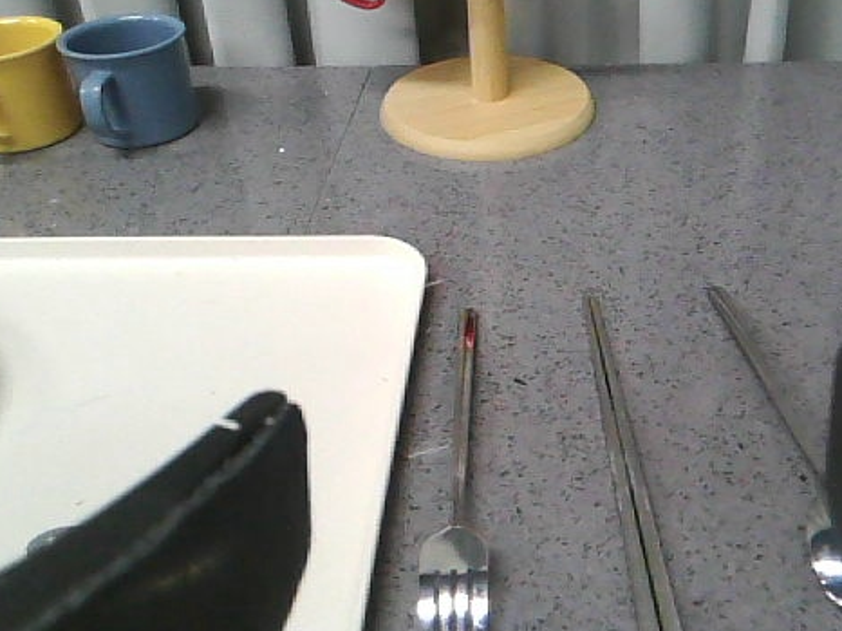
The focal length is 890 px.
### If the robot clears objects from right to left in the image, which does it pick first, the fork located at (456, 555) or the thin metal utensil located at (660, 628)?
the thin metal utensil

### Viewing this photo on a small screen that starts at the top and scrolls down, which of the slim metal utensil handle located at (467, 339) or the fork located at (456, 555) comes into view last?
the fork

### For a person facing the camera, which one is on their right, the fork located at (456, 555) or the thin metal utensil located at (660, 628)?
the fork

